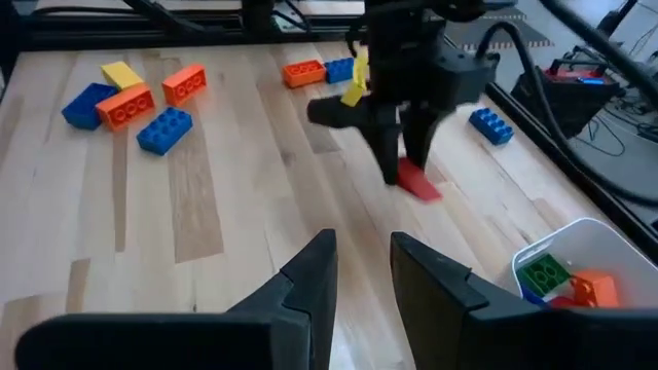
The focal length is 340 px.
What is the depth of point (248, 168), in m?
0.412
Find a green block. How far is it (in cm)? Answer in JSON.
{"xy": [542, 273], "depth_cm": 34.3}
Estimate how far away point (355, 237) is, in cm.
37.0
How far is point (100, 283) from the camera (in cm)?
29.9
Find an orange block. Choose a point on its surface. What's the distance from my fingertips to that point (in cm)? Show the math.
Where the fingertips would meet: at (366, 244), depth: about 10.9 cm
Orange block: at (183, 83), depth: about 46.5 cm
Ahead = object depth - fingertip depth = 46.5 - 10.9 = 35.6 cm
Right of the fingertips: about -22.1 cm
Down from the fingertips: about -16.3 cm
Distance = sqrt(ahead^2 + right^2 + down^2) = sqrt(35.6^2 + (-22.1)^2 + (-16.3)^2) = 45.0 cm
